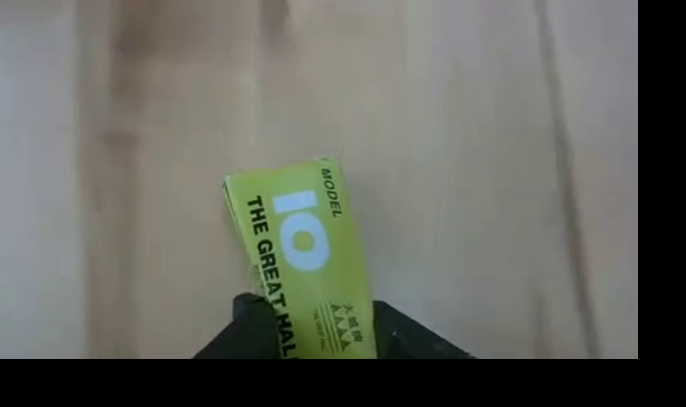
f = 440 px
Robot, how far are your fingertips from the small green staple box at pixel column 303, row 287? 1.5 cm
